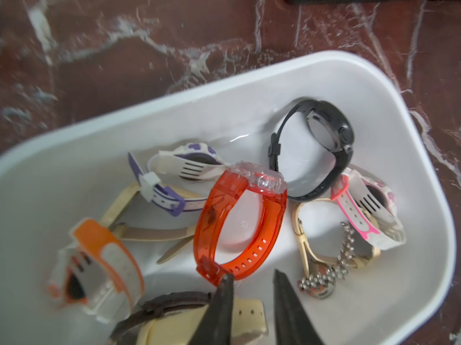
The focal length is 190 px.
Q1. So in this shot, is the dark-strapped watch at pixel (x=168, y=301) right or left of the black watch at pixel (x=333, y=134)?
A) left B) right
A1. A

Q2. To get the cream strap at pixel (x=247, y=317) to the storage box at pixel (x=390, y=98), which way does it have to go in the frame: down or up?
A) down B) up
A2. B

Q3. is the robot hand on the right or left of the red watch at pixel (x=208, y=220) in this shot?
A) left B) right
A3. B

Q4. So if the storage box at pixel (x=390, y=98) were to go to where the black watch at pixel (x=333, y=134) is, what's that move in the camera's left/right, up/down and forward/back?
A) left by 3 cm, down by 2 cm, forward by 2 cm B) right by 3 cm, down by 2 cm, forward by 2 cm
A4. A

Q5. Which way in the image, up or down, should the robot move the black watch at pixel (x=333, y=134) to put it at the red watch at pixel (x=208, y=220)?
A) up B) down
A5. B

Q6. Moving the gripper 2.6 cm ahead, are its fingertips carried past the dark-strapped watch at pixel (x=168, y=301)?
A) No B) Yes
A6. B

